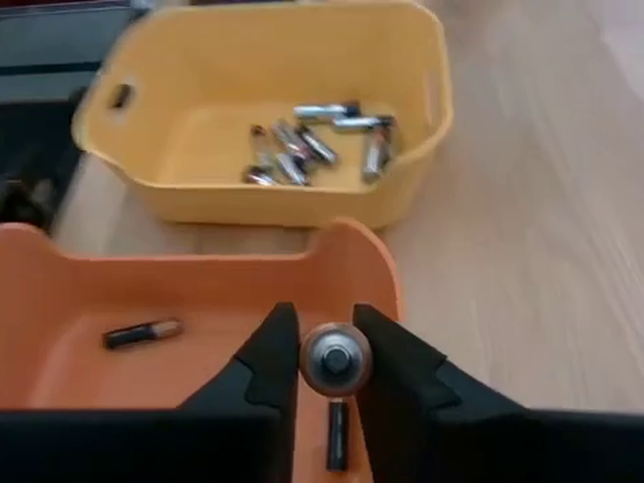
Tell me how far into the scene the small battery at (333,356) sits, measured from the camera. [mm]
around 78 mm
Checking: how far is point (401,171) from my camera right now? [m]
around 0.210 m
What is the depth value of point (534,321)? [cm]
around 23.6 cm
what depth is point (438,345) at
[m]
around 0.231 m
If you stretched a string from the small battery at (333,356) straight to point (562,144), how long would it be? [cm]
around 28.5 cm
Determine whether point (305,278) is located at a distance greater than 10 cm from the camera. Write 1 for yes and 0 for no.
1
